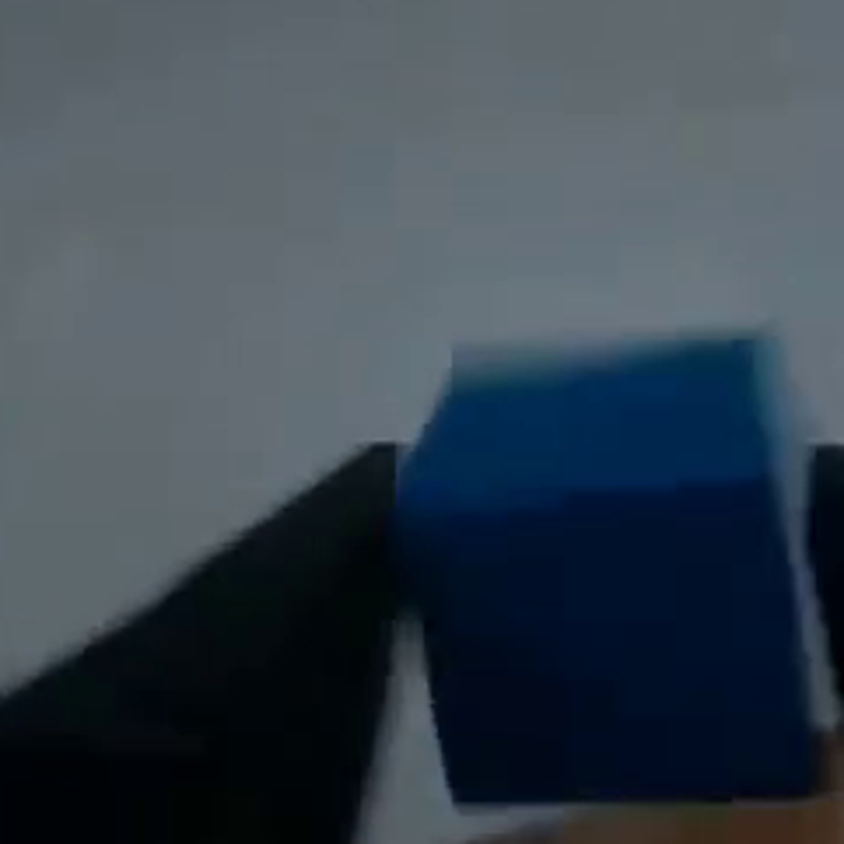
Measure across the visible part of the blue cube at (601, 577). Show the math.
True size ≈ 3.1 cm
Endpoints: (410, 592), (798, 563)
Size in pixels = √((798 - 410)² + (592 - 563)²) = 389 px
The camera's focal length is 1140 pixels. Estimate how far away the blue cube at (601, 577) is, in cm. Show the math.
Depth = focal length · true size / size in pixels = 1140 · 3.1 / 389 = 9.1 cm
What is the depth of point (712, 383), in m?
0.109
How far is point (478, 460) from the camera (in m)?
0.098
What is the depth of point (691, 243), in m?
0.229
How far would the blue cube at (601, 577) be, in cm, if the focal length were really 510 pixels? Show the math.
Depth = focal length · true size / size in pixels = 510 · 3.1 / 389 = 4.1 cm
